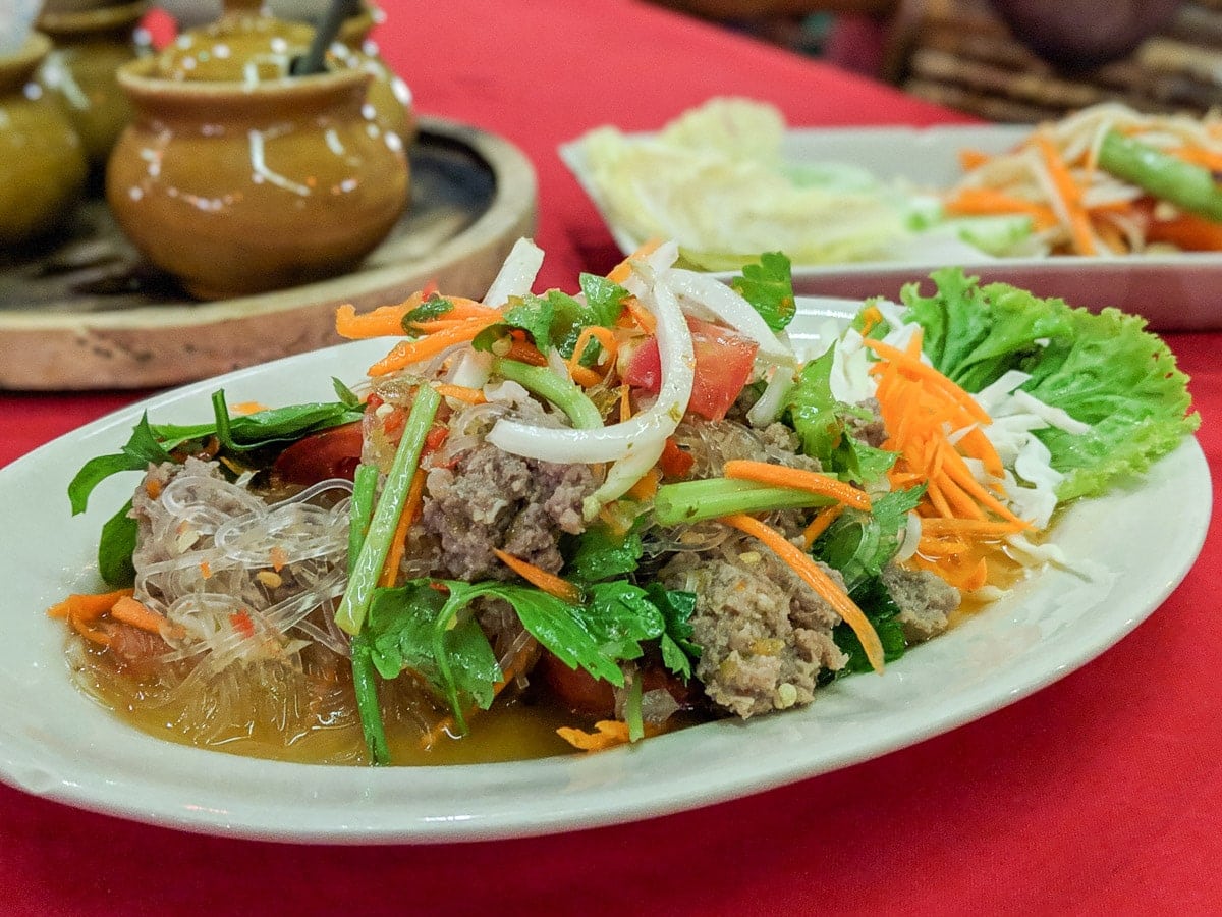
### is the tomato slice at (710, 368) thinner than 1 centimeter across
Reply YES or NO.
NO

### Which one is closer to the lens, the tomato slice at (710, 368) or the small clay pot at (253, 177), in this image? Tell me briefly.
The tomato slice is closer to the camera.

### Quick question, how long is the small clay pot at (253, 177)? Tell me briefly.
Approximately 9.3 centimeters.

